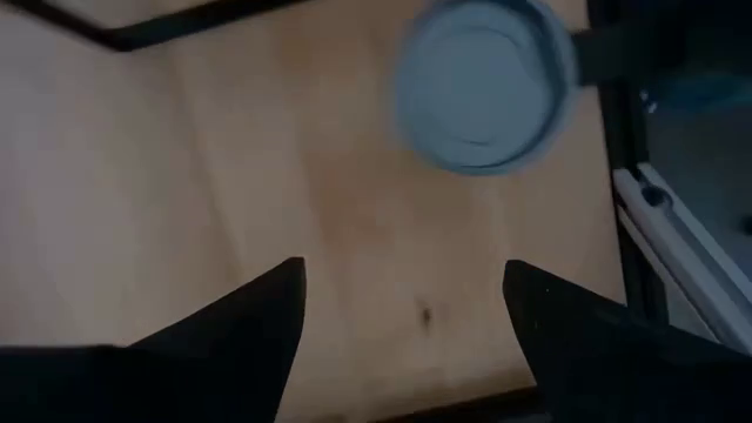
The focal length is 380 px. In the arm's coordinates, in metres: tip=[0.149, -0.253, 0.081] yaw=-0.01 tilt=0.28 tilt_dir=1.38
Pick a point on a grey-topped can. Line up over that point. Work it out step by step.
Grey-topped can: at (484, 86)
Going straight down, the gripper lands at: (388, 238)
Offset right in the picture ≈ 0.032 m
Offset up in the picture ≈ 0.065 m
Picture right, in the arm's axes = (cos(yaw), sin(yaw)) = (cos(-0.01), sin(-0.01)) = (1.000, -0.010)
Picture up, in the arm's axes = (-sin(yaw), cos(yaw)) = (0.010, 1.000)
Move = offset right × picture right + offset up × picture up = 0.032 × (1.000, -0.010) + 0.065 × (0.010, 1.000) = (0.033, 0.065) m
New position = tip + move = (0.149, -0.253) + (0.033, 0.065) = (0.182, -0.188) m
Length of the move = √(0.033² + 0.065²) = 0.073 m
Lined up to begin with (within 0.02 m)? 0.073 ≥ 0.02, so no
